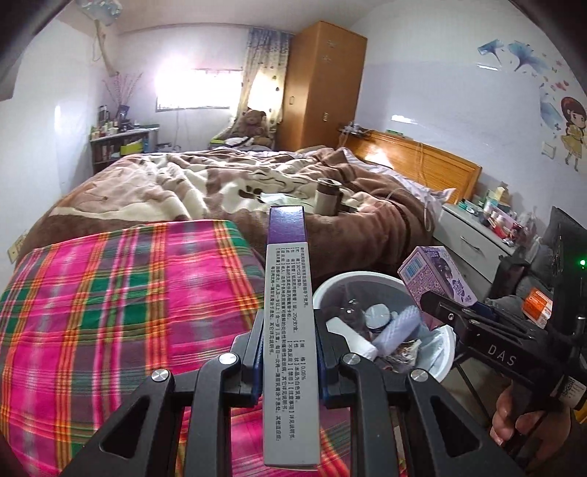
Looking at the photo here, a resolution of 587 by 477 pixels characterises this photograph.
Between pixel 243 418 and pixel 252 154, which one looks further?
pixel 252 154

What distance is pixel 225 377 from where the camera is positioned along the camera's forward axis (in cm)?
7.1

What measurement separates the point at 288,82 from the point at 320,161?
1.330m

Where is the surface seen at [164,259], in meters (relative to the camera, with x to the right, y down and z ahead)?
(-0.215, 0.003, 0.340)

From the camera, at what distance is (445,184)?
107.0 centimetres

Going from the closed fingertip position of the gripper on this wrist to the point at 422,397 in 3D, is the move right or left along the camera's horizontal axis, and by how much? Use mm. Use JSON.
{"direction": "right", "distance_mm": 44}

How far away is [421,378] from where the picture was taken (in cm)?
6.4

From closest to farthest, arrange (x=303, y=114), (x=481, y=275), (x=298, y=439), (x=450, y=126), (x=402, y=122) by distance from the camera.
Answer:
(x=298, y=439), (x=481, y=275), (x=450, y=126), (x=402, y=122), (x=303, y=114)

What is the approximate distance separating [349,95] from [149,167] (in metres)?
1.888

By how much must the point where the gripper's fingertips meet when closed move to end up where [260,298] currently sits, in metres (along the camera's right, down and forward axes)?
(-0.042, 0.021, 0.179)

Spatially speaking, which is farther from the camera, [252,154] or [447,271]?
[252,154]

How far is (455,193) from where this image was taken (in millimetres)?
915

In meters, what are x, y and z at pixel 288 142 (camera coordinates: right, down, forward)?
(-0.029, -1.206, 2.154)

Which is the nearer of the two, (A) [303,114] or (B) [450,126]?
(B) [450,126]

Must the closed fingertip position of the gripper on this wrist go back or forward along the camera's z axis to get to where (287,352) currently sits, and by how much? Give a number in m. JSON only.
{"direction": "back", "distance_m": 0.046}

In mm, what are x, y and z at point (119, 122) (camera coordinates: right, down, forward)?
(-1820, -1434, 1539)

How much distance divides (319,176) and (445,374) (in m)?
1.068

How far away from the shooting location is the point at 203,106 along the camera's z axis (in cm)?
199.0

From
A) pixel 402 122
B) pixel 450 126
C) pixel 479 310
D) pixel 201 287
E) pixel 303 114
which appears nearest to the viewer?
pixel 479 310

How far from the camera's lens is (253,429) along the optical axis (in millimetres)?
161

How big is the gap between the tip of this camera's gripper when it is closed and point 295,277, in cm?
3.6

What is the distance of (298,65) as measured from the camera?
1.706m

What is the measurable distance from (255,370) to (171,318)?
22.5 cm

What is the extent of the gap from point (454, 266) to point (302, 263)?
167 mm

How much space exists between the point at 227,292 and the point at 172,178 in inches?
30.38

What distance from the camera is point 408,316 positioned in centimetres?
33.4

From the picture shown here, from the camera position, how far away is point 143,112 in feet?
5.629
